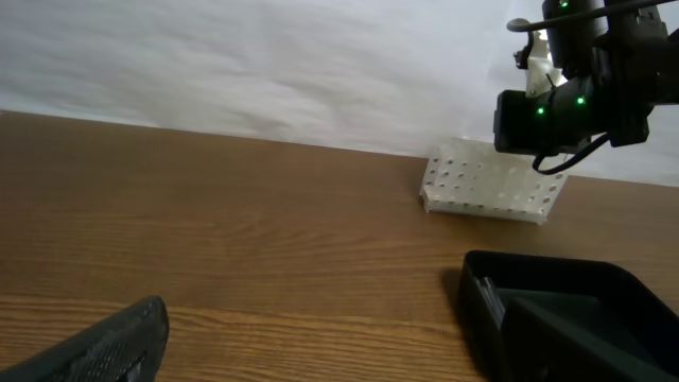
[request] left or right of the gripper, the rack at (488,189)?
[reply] right
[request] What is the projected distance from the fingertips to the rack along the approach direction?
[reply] 14.1 inches
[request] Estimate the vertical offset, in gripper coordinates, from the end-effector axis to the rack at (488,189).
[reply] down by 5.1 inches
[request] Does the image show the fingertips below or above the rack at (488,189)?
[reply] below
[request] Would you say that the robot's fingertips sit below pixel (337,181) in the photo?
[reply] yes
